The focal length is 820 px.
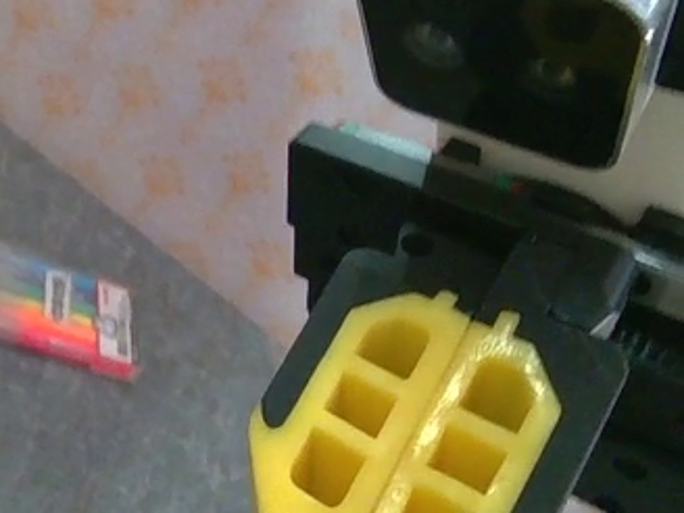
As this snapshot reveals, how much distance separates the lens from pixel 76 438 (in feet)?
1.842

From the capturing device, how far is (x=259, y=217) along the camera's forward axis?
32.90 inches

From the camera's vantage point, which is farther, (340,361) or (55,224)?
(55,224)

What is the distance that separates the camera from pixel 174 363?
27.11 inches

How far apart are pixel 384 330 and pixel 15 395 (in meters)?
0.480

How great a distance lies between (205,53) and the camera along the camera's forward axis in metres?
0.788

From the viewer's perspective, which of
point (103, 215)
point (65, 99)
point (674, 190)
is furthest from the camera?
point (65, 99)

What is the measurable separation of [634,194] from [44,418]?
49.0cm

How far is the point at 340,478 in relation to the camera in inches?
5.46

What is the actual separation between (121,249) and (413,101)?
25.90 inches

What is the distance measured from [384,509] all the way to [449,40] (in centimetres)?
7.3

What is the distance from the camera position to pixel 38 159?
78.8 cm

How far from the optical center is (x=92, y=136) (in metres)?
0.846

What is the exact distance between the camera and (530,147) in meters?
0.139

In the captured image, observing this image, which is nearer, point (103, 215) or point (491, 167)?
point (491, 167)

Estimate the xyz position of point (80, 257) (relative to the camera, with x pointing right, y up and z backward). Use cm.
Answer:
(-23.5, -0.1, -71.5)

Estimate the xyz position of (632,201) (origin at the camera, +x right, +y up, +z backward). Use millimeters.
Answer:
(54, 10, -164)

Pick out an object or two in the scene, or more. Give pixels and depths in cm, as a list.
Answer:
- small coloured card (57, 311): 61.5 cm
